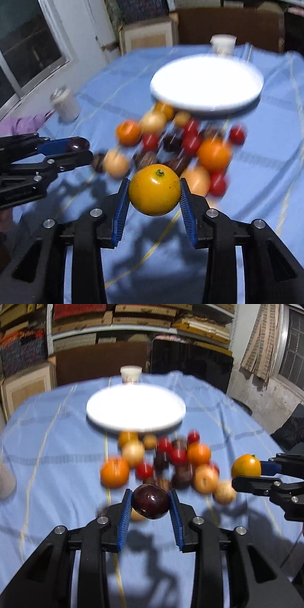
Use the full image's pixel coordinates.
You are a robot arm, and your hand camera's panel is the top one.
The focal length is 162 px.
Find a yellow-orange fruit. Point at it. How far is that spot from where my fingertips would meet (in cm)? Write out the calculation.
Where the fingertips would meet: at (156, 186), depth ≈ 12.9 cm
Yellow-orange fruit: at (154, 190), depth ≈ 9.9 cm
Forward = object depth − fingertip depth = 9.9 − 12.9 = -3.0 cm
Right of the fingertips ≈ -0.2 cm
Down from the fingertips ≈ -0.6 cm
Straight-line distance = √(forward² + right² + down²) = √((-3.0)² + (-0.2)² + (-0.6)²) = 3.1 cm
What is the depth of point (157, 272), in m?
0.145
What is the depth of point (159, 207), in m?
0.100
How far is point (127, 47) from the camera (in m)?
1.412
